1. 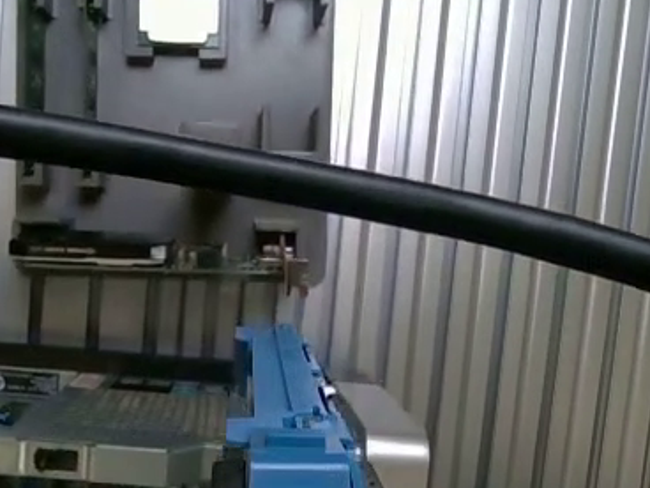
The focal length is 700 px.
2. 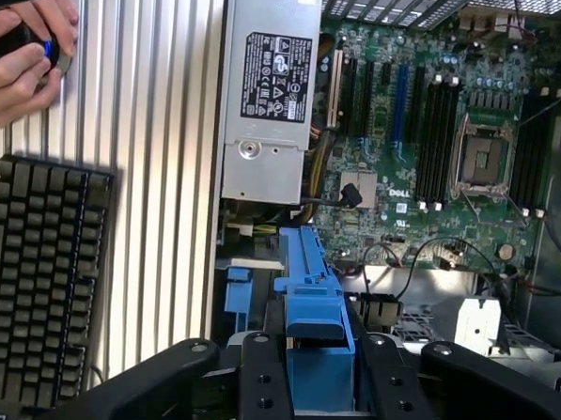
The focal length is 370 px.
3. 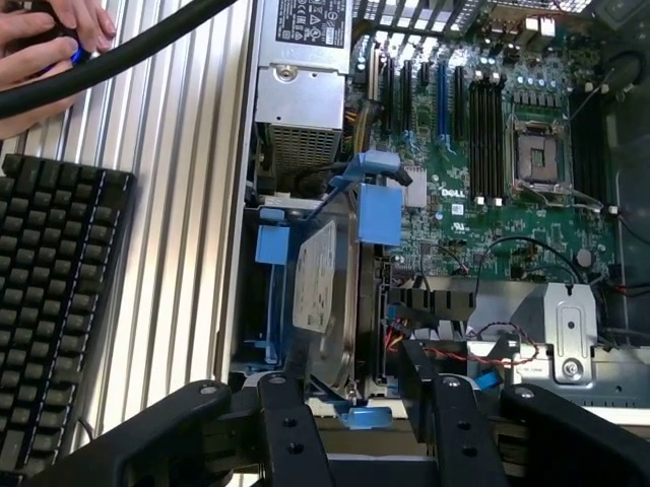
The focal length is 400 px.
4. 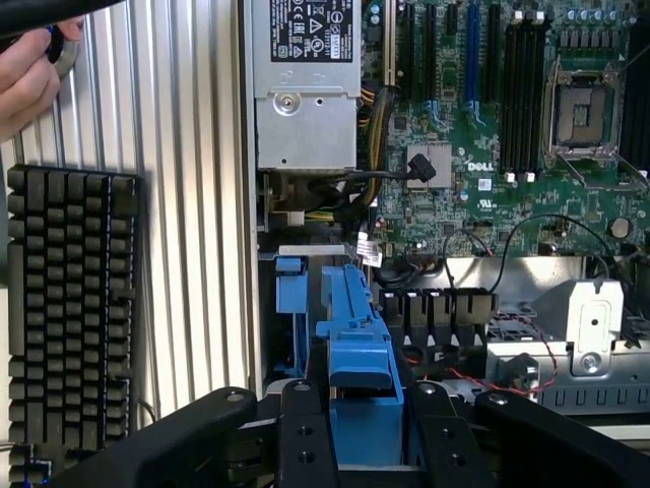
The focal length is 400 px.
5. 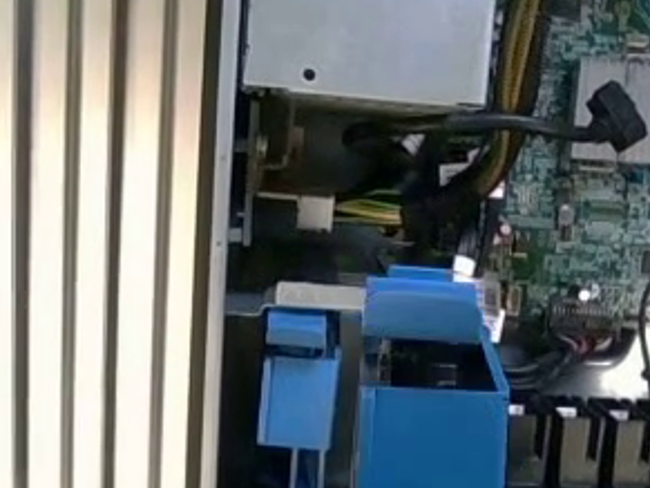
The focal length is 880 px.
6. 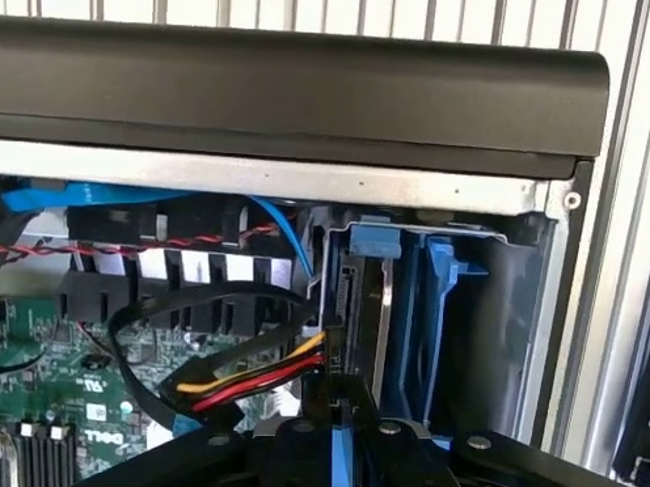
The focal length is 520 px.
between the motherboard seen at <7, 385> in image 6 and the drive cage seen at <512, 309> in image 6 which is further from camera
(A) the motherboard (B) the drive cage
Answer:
A
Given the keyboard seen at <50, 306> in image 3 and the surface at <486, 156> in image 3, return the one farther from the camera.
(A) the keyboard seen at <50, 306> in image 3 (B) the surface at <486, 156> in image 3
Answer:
B
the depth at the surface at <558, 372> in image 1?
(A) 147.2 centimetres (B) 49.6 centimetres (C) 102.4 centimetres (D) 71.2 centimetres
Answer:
B
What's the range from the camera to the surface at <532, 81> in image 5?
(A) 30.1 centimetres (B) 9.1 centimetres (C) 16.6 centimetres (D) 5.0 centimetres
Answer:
A
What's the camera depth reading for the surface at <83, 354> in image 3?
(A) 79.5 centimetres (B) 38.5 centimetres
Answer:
B
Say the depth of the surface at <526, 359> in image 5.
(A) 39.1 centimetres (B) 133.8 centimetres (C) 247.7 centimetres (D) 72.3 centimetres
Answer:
A
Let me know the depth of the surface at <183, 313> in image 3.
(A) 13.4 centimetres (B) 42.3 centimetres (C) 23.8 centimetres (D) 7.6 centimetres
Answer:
B
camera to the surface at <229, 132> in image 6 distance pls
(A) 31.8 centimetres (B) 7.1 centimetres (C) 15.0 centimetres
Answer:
C
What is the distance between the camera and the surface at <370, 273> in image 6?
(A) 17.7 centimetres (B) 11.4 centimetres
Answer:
A
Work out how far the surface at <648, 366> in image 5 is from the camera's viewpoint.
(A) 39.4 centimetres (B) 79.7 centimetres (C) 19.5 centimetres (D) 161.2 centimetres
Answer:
A
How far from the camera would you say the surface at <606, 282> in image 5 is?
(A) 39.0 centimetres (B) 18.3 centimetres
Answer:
A
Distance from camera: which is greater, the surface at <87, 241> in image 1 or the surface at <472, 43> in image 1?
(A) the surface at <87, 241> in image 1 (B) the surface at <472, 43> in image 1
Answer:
B
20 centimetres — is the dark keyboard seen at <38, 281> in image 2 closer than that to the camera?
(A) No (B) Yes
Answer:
A
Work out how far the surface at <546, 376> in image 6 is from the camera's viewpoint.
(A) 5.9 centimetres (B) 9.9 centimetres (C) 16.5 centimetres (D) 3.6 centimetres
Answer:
C
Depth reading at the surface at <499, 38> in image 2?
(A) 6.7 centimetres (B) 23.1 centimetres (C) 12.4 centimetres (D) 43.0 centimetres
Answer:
D
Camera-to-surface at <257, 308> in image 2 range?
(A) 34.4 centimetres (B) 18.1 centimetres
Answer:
A
